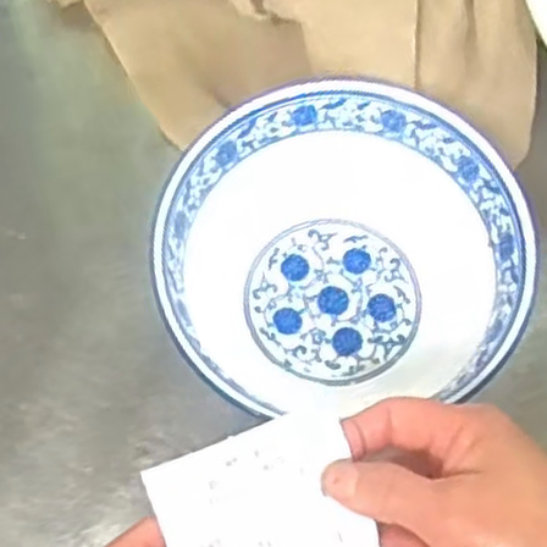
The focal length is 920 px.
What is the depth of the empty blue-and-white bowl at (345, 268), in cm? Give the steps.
Edges: (150, 249), (537, 249)
Actual size ≈ 19.4 cm
Apparent size = 537 − 150 = 387 px
Distance = focal length × actual size ÷ apparent size = 920 × 19.4 ÷ 387 = 46.1 cm
